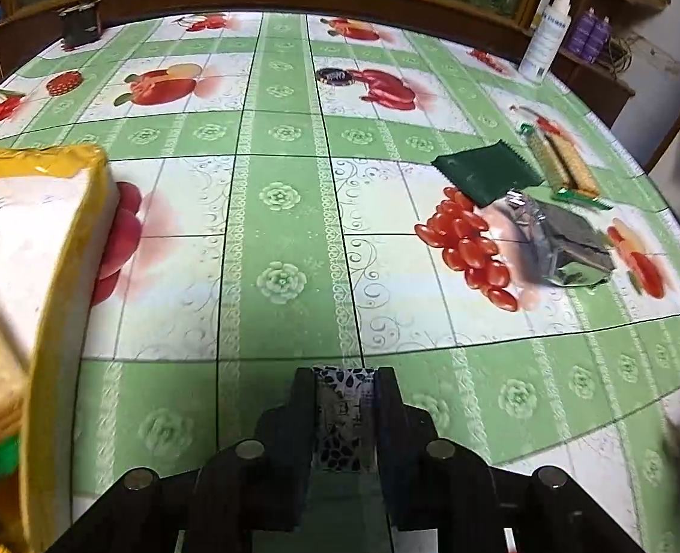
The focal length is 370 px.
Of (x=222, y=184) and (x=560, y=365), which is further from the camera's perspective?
(x=222, y=184)

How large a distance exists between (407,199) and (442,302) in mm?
74

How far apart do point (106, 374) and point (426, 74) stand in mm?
412

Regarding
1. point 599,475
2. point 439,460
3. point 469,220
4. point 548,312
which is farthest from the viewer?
point 469,220

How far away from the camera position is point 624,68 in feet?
3.486

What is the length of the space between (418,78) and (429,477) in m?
0.389

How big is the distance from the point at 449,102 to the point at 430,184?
0.158 meters

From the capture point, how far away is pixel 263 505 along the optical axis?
0.066 metres

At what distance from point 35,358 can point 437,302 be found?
174 millimetres

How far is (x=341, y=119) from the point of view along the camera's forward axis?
267 millimetres

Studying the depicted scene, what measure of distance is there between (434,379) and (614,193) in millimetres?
327

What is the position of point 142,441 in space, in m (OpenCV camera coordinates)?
(-0.076, 0.063, 0.117)

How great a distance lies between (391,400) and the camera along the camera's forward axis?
98mm

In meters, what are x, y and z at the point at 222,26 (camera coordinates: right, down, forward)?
(-0.150, -0.321, 0.379)

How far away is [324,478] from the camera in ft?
0.404

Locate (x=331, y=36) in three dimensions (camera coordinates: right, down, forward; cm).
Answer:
(-1.1, -30.1, 39.6)

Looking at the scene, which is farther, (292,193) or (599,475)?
(292,193)

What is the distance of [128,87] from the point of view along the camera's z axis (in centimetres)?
26.4

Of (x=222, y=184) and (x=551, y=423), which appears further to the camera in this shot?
(x=222, y=184)

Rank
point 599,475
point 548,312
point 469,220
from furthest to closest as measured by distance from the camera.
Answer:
point 469,220 > point 548,312 > point 599,475

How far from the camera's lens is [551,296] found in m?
0.198

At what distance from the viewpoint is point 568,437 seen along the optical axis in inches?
5.73

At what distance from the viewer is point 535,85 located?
1.532 ft
